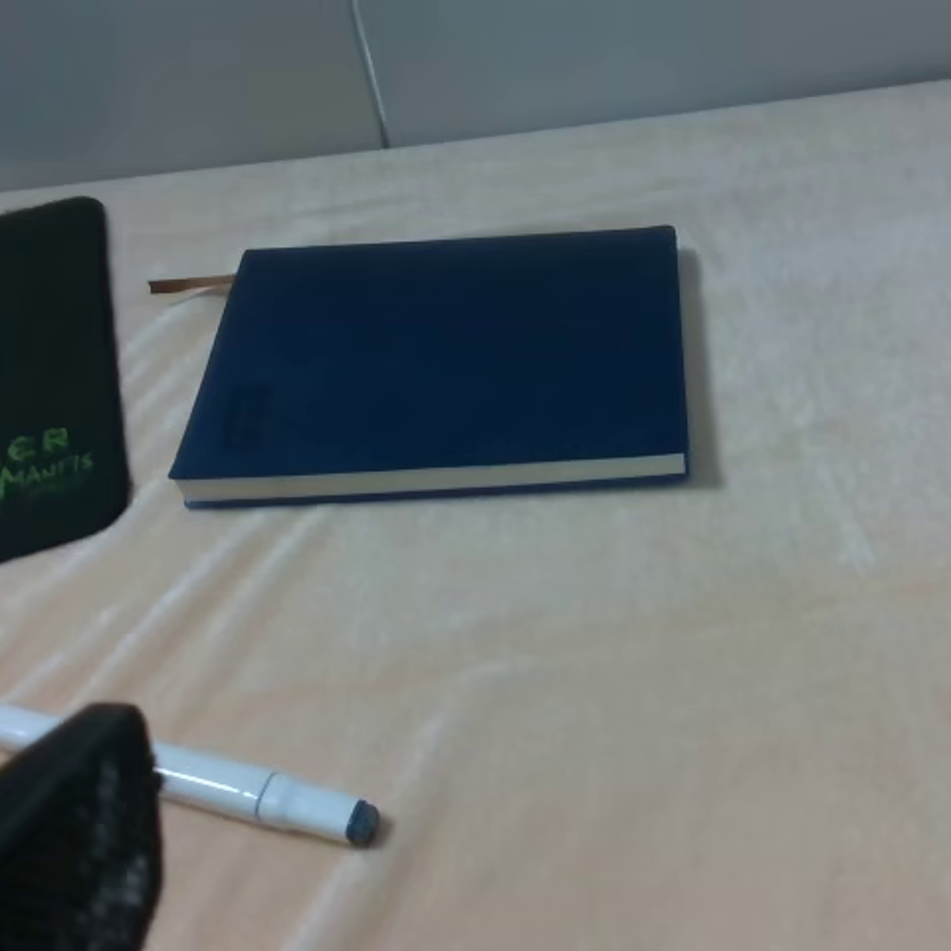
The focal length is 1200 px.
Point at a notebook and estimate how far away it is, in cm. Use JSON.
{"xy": [476, 365], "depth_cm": 52.1}
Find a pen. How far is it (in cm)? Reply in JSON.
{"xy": [264, 797], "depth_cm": 39.0}
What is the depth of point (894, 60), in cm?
67.1
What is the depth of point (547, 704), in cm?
42.0
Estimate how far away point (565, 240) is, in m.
0.58
